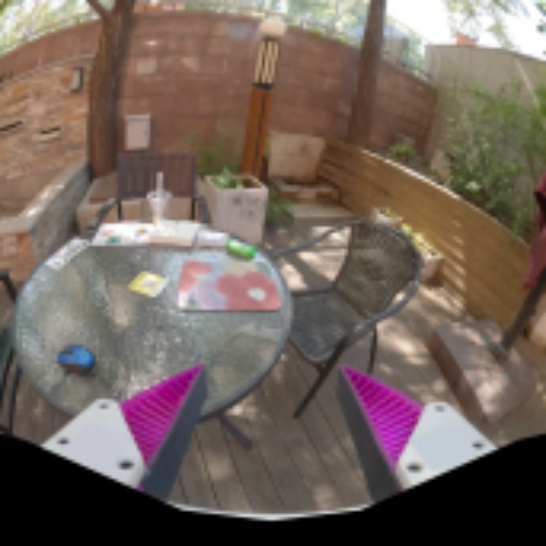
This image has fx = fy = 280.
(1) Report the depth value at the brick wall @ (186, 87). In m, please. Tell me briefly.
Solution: The z-distance from the camera to the brick wall @ (186, 87) is 2.83 meters.
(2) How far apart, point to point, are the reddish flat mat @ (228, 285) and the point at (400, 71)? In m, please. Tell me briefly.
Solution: The straight-line distance between the reddish flat mat @ (228, 285) and the point at (400, 71) is 5.01 meters.
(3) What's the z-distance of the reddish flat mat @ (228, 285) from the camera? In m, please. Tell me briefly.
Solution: The range from the camera to the reddish flat mat @ (228, 285) is 0.74 meters.
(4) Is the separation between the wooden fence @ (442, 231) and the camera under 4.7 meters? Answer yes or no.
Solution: yes
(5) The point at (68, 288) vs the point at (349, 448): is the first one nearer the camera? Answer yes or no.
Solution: yes
